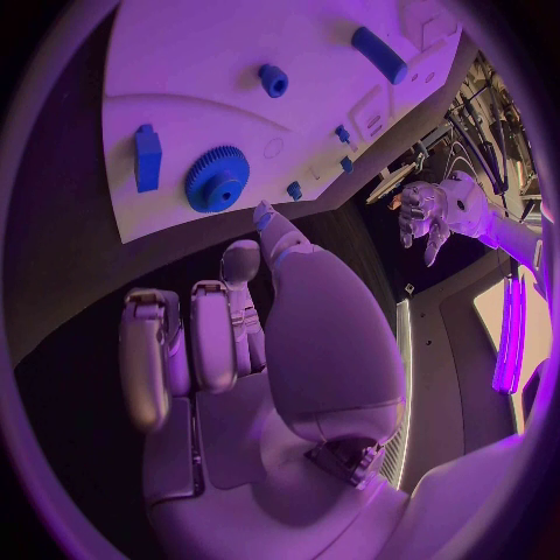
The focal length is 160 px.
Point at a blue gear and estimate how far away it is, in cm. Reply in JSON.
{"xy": [216, 180], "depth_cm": 10.9}
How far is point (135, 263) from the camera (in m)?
0.14
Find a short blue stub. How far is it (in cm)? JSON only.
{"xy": [148, 180], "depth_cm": 5.9}
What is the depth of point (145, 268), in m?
0.17
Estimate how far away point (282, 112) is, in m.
0.10
